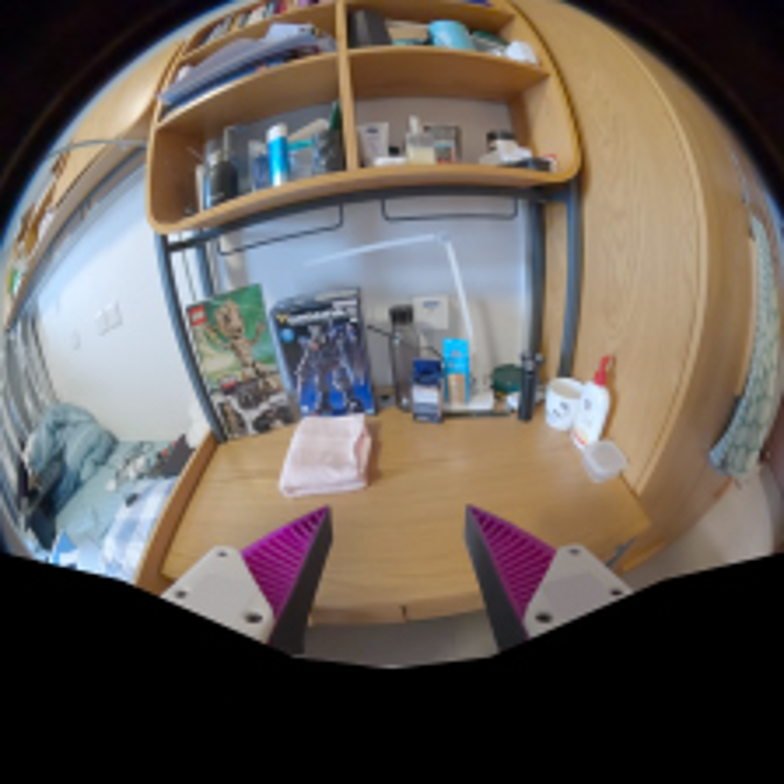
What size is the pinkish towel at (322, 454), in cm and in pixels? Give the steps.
Actual size ≈ 16.6 cm
Opposite edges: (289, 457), (370, 452)
Size in pixels = √((370 - 289)² + (457 - 452)²) = 81 px
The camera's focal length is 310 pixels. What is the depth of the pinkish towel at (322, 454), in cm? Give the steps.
Distance = focal length · actual size / size in pixels = 310 · 16.6 / 81 = 63.5 cm
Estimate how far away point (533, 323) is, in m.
0.797
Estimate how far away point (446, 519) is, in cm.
47.9
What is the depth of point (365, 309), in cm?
80.2
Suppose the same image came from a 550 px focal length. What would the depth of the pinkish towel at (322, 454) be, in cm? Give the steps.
Distance = focal length · actual size / size in pixels = 550 · 16.6 / 81 = 112.7 cm
